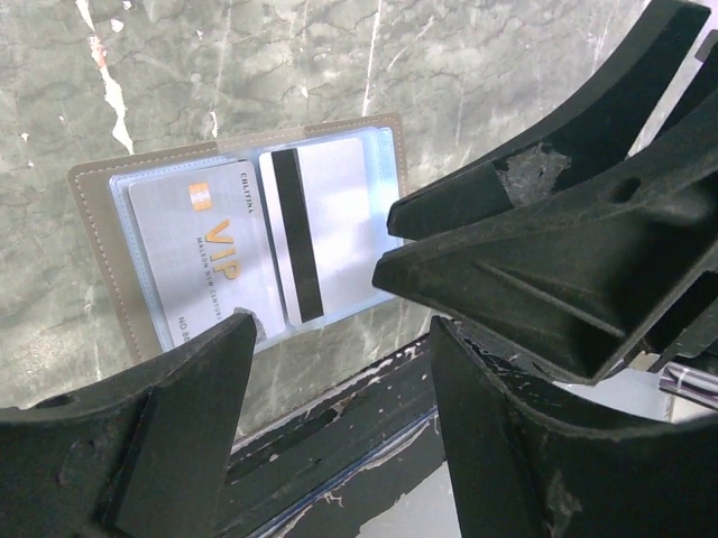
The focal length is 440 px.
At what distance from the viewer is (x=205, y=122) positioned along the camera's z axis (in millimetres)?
187

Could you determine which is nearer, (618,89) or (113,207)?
(618,89)

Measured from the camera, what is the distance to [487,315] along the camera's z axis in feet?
0.49

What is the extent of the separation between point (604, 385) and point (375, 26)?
1.612 feet

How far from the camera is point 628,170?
0.11m

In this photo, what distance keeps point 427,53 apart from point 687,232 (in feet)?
0.61

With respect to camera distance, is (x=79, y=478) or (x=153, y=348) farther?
(x=153, y=348)

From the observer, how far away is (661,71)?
135 millimetres

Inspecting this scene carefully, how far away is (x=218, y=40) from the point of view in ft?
0.60

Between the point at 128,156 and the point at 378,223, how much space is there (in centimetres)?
12.3

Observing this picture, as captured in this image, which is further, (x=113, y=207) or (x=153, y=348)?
(x=153, y=348)

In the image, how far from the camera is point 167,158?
17.9 centimetres

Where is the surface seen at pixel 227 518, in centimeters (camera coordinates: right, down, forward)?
(-7.1, 13.3, 23.5)

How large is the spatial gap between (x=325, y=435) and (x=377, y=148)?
171 mm

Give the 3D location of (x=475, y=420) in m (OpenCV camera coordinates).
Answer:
(0.026, 0.033, 0.096)

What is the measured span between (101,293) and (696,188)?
202 mm

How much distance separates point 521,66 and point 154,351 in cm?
29.4

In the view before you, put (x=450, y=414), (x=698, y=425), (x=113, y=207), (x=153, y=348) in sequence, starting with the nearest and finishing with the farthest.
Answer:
(x=698, y=425), (x=450, y=414), (x=113, y=207), (x=153, y=348)

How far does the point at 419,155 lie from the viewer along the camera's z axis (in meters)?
0.26

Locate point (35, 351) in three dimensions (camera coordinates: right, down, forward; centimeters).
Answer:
(-12.4, 3.1, 16.7)

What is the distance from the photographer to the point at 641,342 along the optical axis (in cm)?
13.9

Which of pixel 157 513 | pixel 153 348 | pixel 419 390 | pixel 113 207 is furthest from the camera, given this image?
pixel 419 390

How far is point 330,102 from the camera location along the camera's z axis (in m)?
0.22
